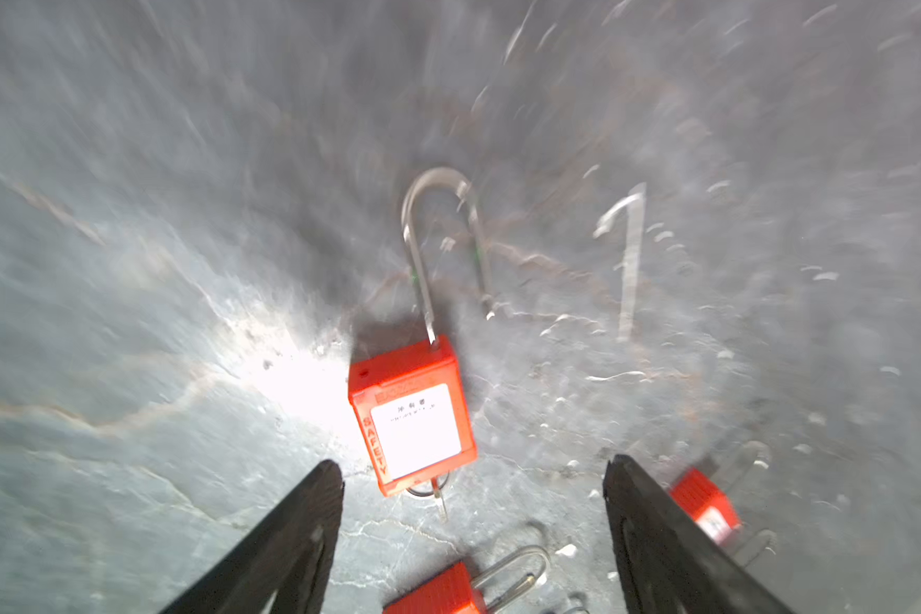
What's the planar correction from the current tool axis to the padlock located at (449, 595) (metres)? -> 0.011 m left and 0.117 m down, then it's aligned.
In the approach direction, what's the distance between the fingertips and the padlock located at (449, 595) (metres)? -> It's 0.029 m.
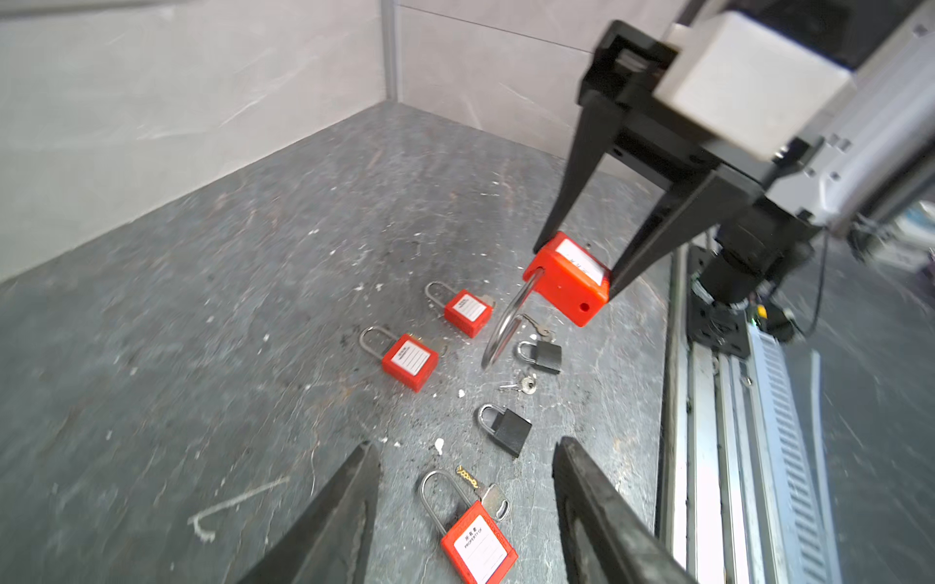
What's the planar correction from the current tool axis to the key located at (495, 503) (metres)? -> 0.026 m right and 0.197 m down, then it's aligned.
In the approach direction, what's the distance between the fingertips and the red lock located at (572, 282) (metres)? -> It's 0.078 m.
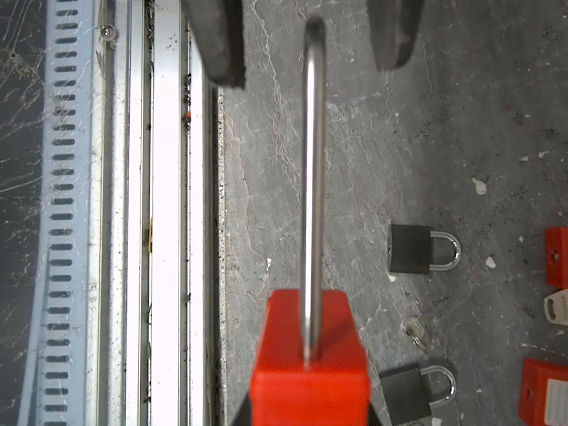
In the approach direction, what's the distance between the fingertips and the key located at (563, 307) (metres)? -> It's 0.138 m.
